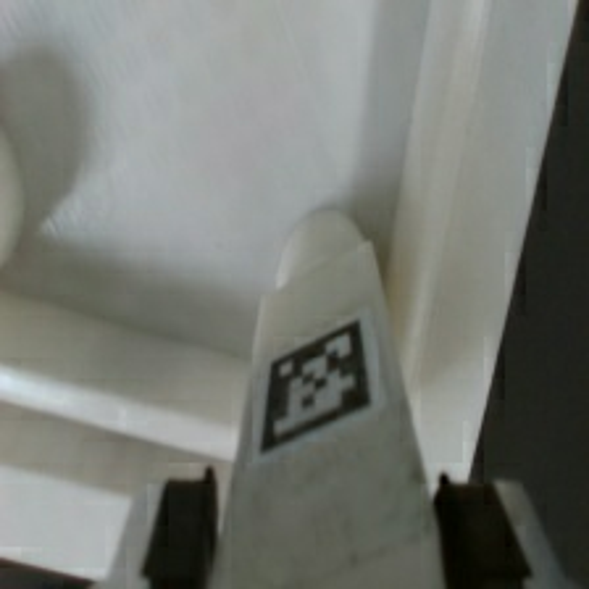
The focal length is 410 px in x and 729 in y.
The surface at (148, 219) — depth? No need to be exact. ~137 millimetres.
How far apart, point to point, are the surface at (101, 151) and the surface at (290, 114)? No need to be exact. ~60 millimetres.
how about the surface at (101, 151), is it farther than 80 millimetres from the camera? Yep.
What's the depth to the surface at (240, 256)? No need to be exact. ~140 millimetres.
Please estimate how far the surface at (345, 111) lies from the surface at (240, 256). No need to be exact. ~44 millimetres.
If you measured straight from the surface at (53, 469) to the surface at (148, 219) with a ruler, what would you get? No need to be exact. ~52 millimetres.
